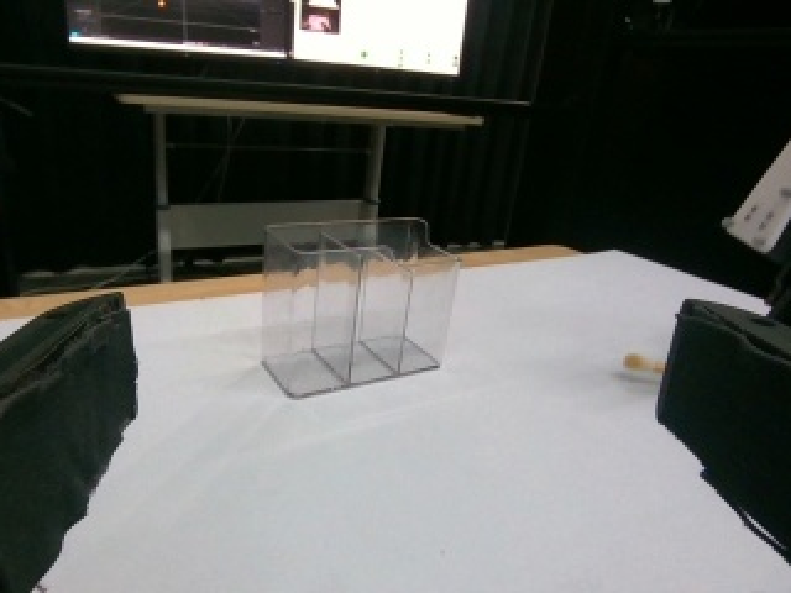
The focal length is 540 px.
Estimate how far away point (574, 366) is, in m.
0.430
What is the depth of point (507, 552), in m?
0.252
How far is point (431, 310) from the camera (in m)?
0.382
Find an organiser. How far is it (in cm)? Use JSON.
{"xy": [359, 277], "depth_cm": 33.9}
